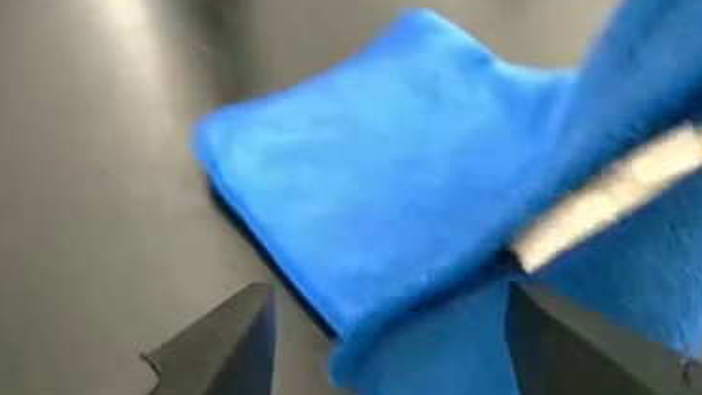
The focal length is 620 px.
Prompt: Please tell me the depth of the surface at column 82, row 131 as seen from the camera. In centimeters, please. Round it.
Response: 27 cm

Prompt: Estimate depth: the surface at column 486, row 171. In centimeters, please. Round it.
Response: 24 cm

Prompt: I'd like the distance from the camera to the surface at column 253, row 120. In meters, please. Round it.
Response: 0.27 m

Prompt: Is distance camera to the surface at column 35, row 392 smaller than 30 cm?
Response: yep

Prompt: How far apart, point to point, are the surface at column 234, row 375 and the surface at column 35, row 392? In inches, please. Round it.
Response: 6 in

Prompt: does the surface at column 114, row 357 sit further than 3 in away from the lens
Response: yep

